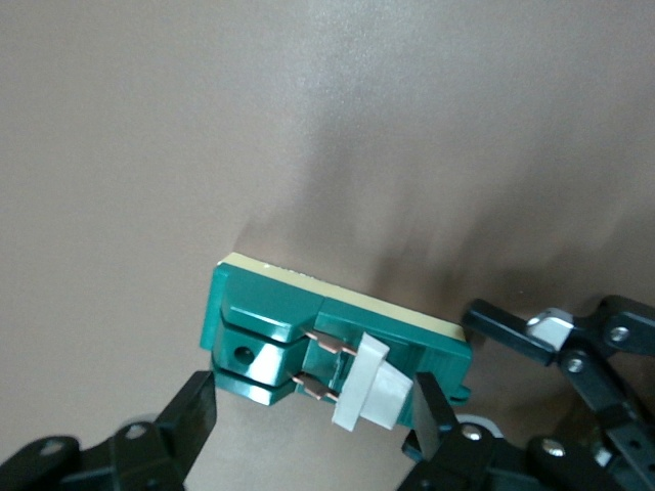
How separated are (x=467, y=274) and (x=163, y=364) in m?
0.169

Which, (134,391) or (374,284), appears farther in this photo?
(134,391)

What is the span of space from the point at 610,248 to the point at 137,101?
221 mm

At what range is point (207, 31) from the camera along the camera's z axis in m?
0.171

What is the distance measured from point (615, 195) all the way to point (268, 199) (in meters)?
0.148

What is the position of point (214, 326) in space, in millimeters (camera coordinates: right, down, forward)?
(-50, 35, 171)

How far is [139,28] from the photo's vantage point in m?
0.175

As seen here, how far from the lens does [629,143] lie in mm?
155

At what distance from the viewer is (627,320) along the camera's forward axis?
0.433 feet

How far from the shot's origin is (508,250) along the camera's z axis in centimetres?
17.4

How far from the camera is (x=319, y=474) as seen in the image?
22.1 centimetres

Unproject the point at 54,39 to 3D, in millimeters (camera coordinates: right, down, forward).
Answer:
(-128, -97, 183)

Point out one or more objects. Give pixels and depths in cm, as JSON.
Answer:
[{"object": "white lever", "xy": [369, 389], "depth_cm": 15.3}]

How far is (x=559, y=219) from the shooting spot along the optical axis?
16.7 cm

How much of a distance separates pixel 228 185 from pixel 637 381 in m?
0.207

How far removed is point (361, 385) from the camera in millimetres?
153

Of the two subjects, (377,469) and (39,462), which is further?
(377,469)
